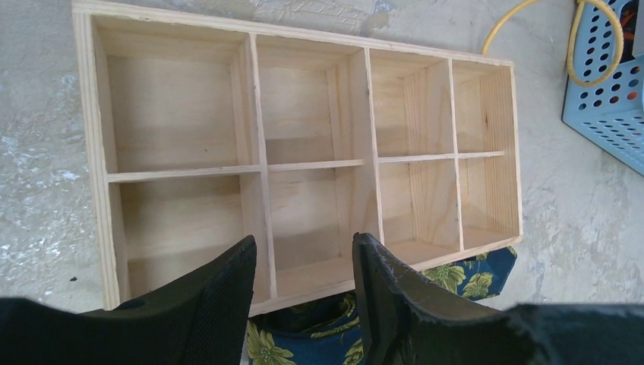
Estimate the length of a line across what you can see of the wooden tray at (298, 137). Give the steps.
Actual span ≈ 16.4 cm
Edges: (289, 305), (301, 29)
Apparent span = √((301 − 289)² + (305 − 29)²) = 276 px
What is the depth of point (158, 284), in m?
0.201
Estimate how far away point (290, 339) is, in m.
0.187
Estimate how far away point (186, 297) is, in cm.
8.0
